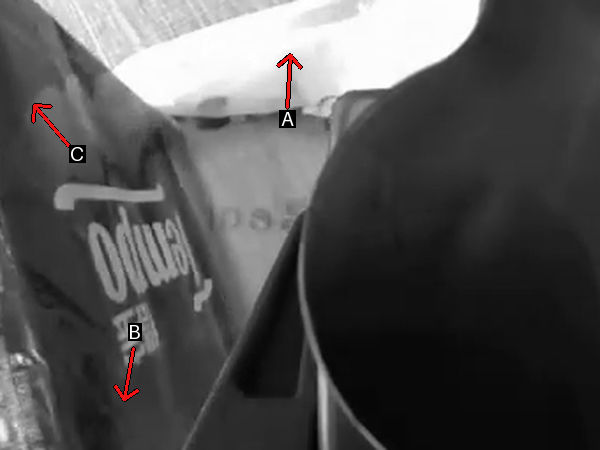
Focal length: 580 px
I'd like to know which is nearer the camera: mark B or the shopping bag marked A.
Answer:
mark B
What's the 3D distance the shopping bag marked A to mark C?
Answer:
approximately 5in
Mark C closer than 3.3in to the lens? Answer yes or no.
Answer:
no
